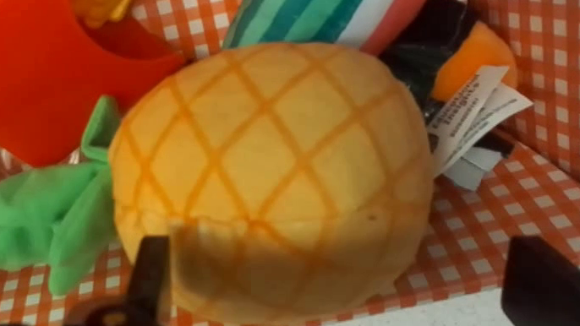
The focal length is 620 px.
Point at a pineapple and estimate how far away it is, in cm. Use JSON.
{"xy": [272, 160], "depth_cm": 15.3}
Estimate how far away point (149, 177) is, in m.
0.165
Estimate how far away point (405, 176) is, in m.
0.157
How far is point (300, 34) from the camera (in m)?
0.200
